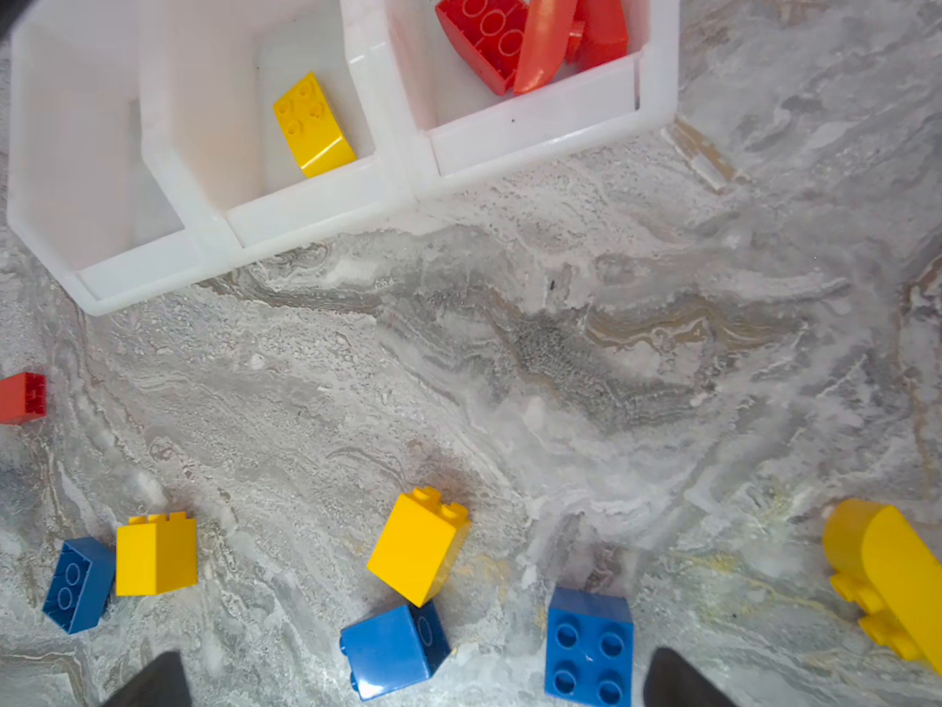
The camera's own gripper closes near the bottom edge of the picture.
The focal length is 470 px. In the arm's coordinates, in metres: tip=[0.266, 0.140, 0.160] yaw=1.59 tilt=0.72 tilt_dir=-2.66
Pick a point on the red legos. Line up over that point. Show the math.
Red legos: pixel (493, 36)
Going straight down, the gripper lands at: (519, 567)
Gap right in the picture ~ 0.001 m
Gap up in the picture ~ 0.250 m
Picture right, in the arm's axes = (cos(yaw), sin(yaw)) = (cos(1.59), sin(1.59)) = (-0.019, 1.000)
Picture up, in the arm's axes = (-sin(yaw), cos(yaw)) = (-1.000, -0.019)
Move = gap right * picture right + gap up * picture up = 0.001 * (-0.019, 1.000) + 0.250 * (-1.000, -0.019) = (-0.250, -0.004) m
Goal = tip + move = (0.266, 0.140) + (-0.250, -0.004) = (0.016, 0.136) m
Length of the move = sqrt((-0.250)**2 + (-0.004)**2) = 0.250 m
Lined up to begin with (within 0.02 m)? 0.250 >= 0.02, so no
